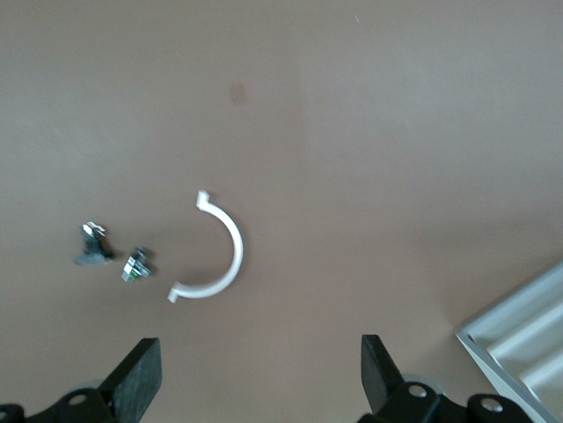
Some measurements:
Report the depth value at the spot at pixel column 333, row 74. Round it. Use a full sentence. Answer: The photo places the spot at pixel column 333, row 74 at a depth of 53 centimeters.
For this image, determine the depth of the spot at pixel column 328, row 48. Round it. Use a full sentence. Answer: The camera sees the spot at pixel column 328, row 48 at a depth of 52 centimeters.
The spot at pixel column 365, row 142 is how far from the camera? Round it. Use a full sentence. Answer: By my estimate, the spot at pixel column 365, row 142 is 55 centimeters from the camera.
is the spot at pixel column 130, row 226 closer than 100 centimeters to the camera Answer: yes
